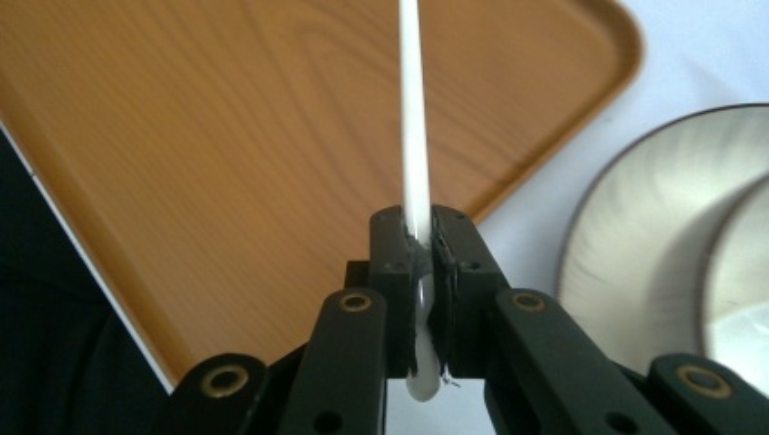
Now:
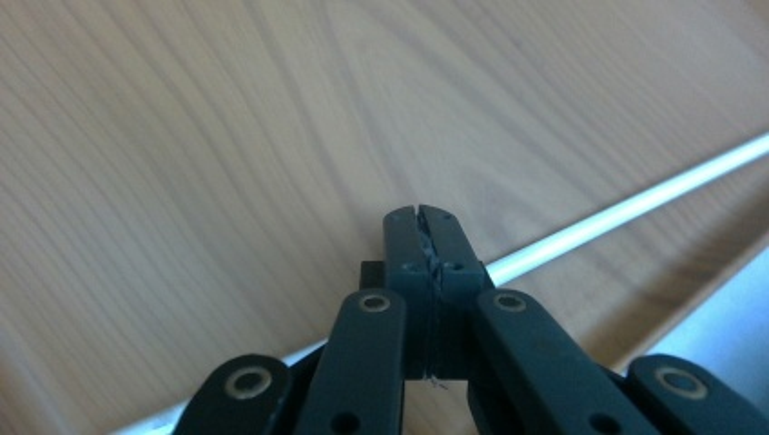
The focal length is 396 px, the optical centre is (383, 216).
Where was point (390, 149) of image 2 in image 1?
[344, 112]
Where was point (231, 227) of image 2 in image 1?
[249, 161]
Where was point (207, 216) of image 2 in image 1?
[235, 156]
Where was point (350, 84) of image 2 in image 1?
[319, 78]
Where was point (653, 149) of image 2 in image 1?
[504, 101]
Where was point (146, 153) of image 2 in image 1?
[198, 124]
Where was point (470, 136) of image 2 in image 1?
[391, 102]
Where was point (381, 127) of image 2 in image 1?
[338, 101]
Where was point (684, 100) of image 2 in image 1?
[520, 73]
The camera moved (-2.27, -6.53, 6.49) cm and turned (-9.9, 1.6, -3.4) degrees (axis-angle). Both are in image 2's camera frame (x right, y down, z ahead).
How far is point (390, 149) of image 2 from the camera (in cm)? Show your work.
Match in image 1: (344, 112)
Lens distortion: small
Corrected for the turn = (344, 112) rotated by (9.9, -1.6, 3.4) degrees = (339, 31)
Shift in y = 31 - 149 = -118 px
Pixels from centre = 31 - 216 = -185 px
Depth = (focal length * move down - pixels from centre * move ahead) / shift = (396 * (-6.53) - (-185) * 6.49) / (-118) = (-2585.88 - (-1200.65)) / (-118) = -1385.23 / (-118) = 11.7 cm
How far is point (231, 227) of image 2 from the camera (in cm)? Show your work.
Match in image 1: (249, 161)
Lens distortion: small
Corrected for the turn = (249, 161) rotated by (9.9, -1.6, 3.4) degrees = (236, 79)
Shift in y = 79 - 227 = -148 px
Pixels from centre = 79 - 216 = -137 px
Depth = (focal length * move down - pixels from centre * move ahead) / shift = (396 * (-6.53) - (-137) * 6.49) / (-148) = (-2585.88 - (-889.13)) / (-148) = -1696.75 / (-148) = 11.5 cm
